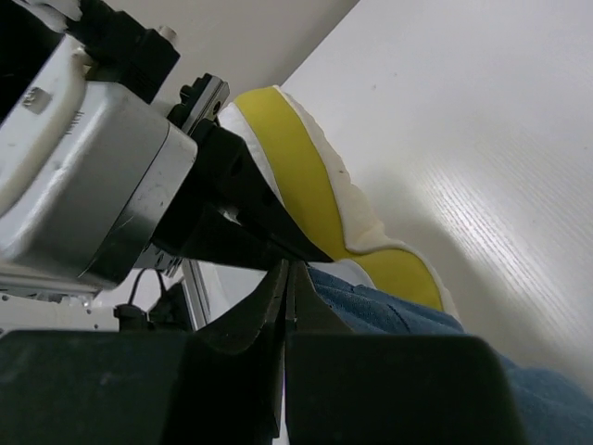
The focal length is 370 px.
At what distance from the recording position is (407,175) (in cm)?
44.7

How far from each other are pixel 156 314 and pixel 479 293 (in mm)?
552

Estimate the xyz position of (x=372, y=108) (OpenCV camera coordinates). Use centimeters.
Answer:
(9.3, -15.5, 50.4)

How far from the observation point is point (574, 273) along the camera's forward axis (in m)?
0.32

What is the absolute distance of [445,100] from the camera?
1.445ft

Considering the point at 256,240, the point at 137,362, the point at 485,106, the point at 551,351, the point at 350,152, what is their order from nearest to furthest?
the point at 137,362 < the point at 256,240 < the point at 551,351 < the point at 485,106 < the point at 350,152

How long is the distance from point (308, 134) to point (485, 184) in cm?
25.3

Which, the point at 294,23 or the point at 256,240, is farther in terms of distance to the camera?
the point at 294,23

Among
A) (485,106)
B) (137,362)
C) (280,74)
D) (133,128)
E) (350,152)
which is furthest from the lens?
(280,74)

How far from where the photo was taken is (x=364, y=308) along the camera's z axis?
0.524ft

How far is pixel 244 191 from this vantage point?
154 millimetres

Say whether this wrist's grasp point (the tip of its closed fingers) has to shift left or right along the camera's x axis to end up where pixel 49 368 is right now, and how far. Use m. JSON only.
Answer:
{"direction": "left", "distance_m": 0.017}

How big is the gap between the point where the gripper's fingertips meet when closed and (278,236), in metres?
0.03

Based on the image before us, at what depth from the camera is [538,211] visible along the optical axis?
1.152ft

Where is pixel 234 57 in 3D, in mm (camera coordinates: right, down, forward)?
(-114, -265, 588)

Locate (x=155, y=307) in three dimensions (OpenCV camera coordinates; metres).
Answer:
(-0.279, 0.163, 0.676)

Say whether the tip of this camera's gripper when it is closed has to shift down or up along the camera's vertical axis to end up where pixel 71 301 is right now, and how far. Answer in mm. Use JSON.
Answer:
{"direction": "down", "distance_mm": 170}

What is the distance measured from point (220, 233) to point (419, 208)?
0.32m

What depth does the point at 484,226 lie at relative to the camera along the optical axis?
378mm

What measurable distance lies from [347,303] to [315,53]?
1.781 ft

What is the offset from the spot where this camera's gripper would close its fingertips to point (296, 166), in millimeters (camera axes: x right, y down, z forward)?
(1, -51, 71)

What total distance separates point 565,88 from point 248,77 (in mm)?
458

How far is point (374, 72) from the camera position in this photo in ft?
1.70

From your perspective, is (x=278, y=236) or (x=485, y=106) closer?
(x=278, y=236)

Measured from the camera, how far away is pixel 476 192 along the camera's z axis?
1.284ft

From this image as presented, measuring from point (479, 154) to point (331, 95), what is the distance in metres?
0.25

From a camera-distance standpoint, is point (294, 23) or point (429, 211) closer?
point (429, 211)
